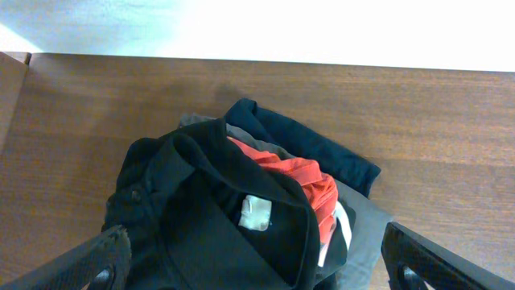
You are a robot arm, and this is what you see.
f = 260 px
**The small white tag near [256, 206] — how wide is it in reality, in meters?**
0.025m

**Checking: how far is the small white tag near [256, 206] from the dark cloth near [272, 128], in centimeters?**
17.8cm

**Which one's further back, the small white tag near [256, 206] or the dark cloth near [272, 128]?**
the dark cloth

